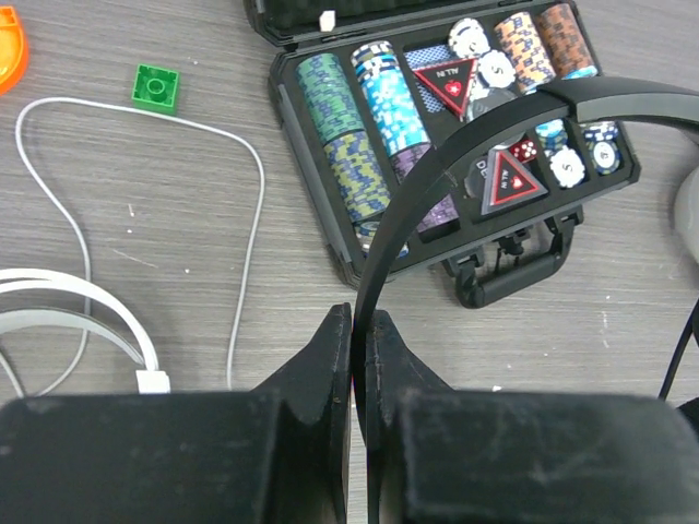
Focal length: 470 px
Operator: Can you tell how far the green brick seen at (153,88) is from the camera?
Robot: 15.7 inches.
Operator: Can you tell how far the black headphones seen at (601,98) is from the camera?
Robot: 3.8 inches.
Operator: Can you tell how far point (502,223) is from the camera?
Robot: 16.7 inches.
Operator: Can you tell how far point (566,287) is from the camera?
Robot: 19.4 inches.
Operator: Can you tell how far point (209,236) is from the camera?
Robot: 16.0 inches.
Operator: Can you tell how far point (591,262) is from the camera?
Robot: 19.9 inches.
